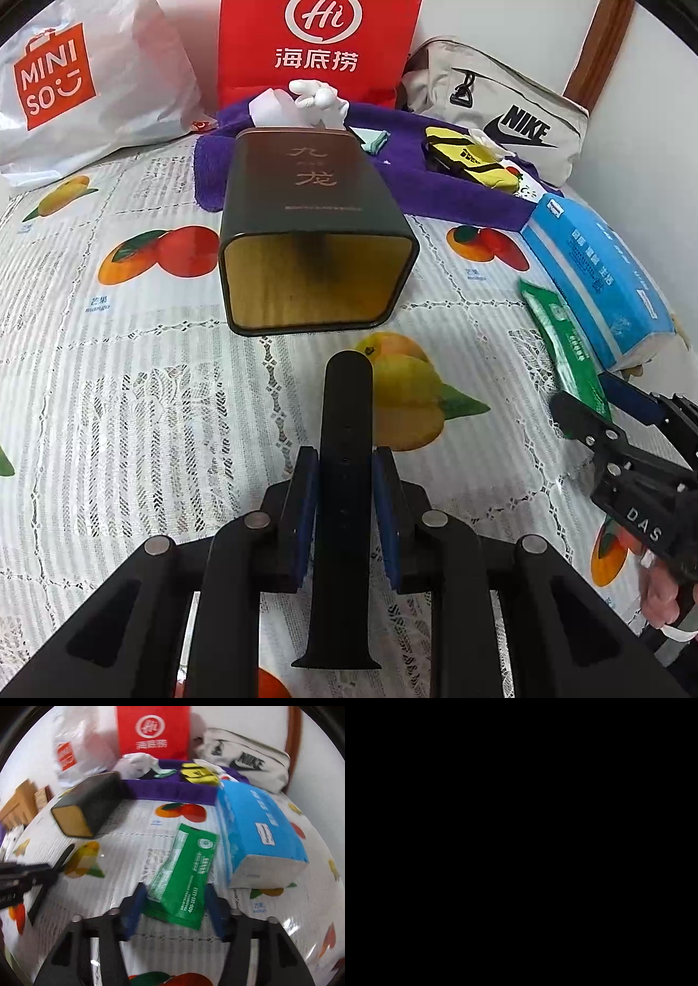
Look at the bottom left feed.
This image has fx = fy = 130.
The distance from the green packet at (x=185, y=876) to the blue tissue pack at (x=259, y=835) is 7.9 cm.
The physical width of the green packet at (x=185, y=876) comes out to 5.1 cm.
